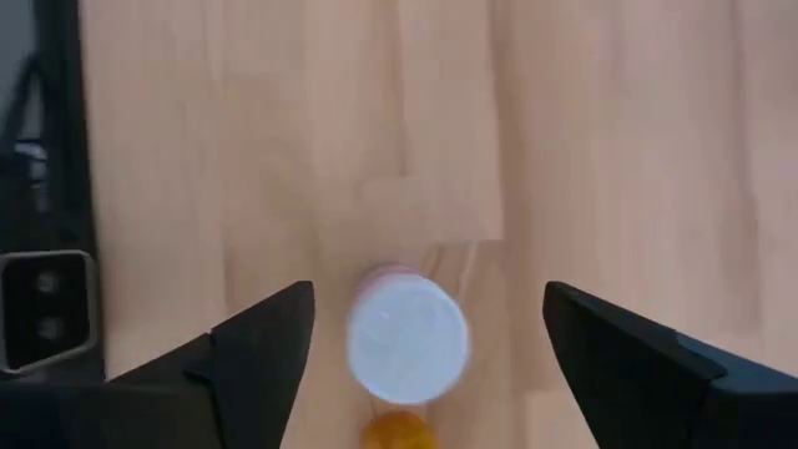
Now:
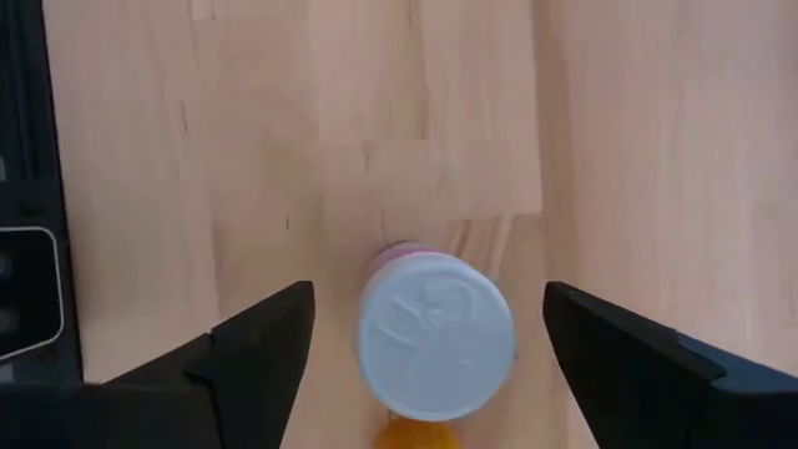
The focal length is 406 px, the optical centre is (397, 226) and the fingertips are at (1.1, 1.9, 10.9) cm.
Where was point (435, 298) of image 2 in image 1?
[410, 312]
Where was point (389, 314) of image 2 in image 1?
[374, 323]
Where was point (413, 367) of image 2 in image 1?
[394, 368]
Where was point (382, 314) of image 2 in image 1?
[369, 323]
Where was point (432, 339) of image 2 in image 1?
[407, 346]
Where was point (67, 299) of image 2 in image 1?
[95, 312]
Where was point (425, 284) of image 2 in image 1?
[403, 300]
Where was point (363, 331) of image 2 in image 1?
[353, 337]
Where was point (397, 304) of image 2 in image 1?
[381, 316]
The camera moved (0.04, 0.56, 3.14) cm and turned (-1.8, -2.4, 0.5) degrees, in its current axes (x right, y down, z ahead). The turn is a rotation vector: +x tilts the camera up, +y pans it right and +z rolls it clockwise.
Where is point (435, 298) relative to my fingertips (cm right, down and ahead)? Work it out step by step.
Match in image 1: (410, 312)
Lens distortion: small
Without the rotation = (410, 312) rotated by (1.8, 2.4, -0.5) degrees = (428, 299)
Shift in x = 428 - 435 = -7 px, too small to triangulate
Estimated depth: about 9.2 cm
Right of the camera = (x - centre x) * depth / focal length = (435 - 397) * 9.2 / 406 = 0.9 cm
Down from the camera = (y - centre y) * depth / focal length = (298 - 226) * 9.2 / 406 = 1.6 cm
Offset = (right, down, depth) - fingertips = (0.9, 1.6, 9.2) - (1.1, 1.9, 10.9) = (-0.2, -0.3, -1.7) cm
Would the fingertips close on that exact spot? yes
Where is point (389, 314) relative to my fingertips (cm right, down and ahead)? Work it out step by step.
Match in image 1: (374, 323)
Lens distortion: small
Without the rotation = (374, 323) rotated by (1.8, 2.4, -0.5) degrees = (392, 310)
Shift in y = 310 - 314 = -4 px, too small to triangulate
Estimated depth: about 9.2 cm
Right of the camera = (x - centre x) * depth / focal length = (389 - 397) * 9.2 / 406 = -0.2 cm
Down from the camera = (y - centre y) * depth / focal length = (314 - 226) * 9.2 / 406 = 2.0 cm
Offset = (right, down, depth) - fingertips = (-0.2, 2.0, 9.2) - (1.1, 1.9, 10.9) = (-1.3, 0.1, -1.7) cm
Would the fingertips close on that exact spot? yes
